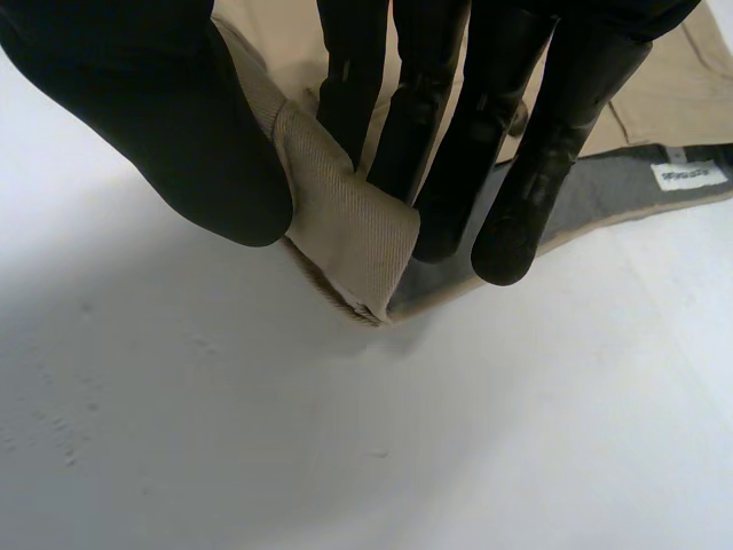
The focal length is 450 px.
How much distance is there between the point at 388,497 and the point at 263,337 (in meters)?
0.069

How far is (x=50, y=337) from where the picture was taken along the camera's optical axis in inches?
5.38

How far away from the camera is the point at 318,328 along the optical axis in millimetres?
160

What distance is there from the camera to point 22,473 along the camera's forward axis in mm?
127

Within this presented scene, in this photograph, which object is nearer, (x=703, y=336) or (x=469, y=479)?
(x=469, y=479)

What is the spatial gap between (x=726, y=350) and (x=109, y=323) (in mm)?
275

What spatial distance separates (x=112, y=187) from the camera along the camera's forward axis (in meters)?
0.152

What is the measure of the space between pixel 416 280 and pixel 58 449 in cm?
12.9

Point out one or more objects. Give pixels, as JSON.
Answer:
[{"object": "waistband", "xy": [608, 206]}, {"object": "shorts", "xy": [344, 218]}]

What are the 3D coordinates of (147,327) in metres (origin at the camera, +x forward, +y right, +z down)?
(0.144, -0.069, 0.018)

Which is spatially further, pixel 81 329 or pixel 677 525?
pixel 677 525

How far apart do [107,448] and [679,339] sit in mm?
245

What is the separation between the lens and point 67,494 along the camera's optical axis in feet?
0.422

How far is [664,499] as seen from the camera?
188 millimetres

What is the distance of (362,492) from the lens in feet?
0.495

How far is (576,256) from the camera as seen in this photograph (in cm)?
21.1

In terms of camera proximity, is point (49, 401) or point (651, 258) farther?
point (651, 258)

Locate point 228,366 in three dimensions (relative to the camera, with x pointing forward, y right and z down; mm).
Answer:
(148, -44, 31)
